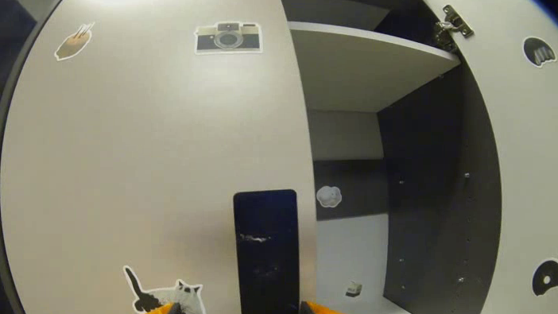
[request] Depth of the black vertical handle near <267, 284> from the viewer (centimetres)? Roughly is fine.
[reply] 12 cm
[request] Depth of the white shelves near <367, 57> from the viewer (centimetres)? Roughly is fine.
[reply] 29 cm
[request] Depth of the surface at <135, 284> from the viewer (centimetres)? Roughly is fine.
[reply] 13 cm
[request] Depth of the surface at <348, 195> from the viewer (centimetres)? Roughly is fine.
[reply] 46 cm
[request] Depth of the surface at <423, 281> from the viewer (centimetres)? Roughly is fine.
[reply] 34 cm
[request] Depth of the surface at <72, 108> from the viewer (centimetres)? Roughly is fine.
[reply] 14 cm
